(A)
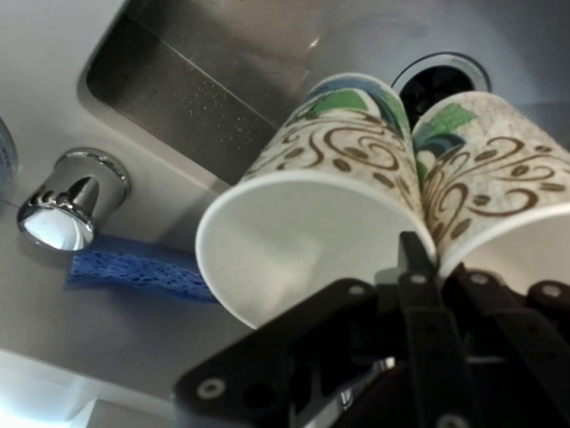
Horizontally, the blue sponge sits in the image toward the left.
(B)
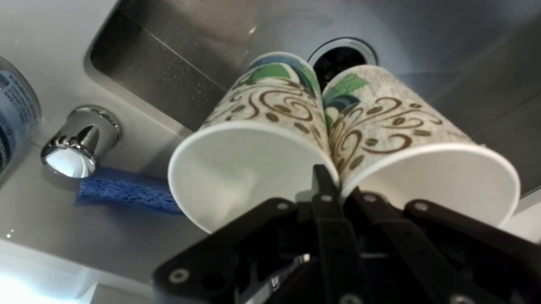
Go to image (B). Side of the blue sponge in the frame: left.
